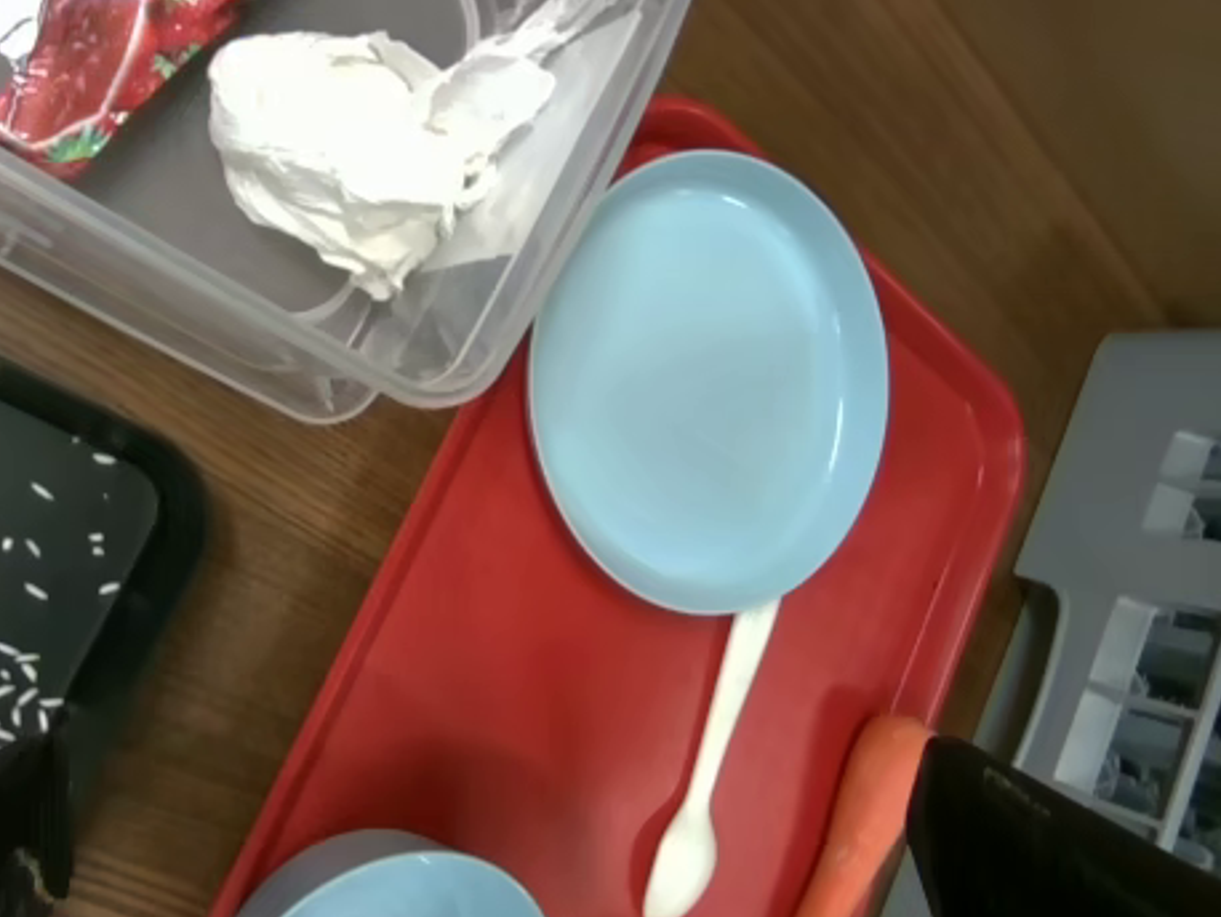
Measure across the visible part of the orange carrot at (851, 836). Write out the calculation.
Real size ≈ 2.9 cm
Opposite edges: (830, 828), (892, 851)
Size in pixels = √((892 − 830)² + (851 − 828)²) = 66 px
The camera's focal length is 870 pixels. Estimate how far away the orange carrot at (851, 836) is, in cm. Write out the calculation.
Distance from the camera = focal length × real size ÷ size in pixels = 870 × 2.9 ÷ 66 = 38.2 cm
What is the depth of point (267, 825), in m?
0.290
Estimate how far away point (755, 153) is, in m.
0.365
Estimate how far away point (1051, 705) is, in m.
0.428
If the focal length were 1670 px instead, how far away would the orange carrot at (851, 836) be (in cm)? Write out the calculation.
Distance from the camera = focal length × real size ÷ size in pixels = 1670 × 2.9 ÷ 66 = 73.4 cm
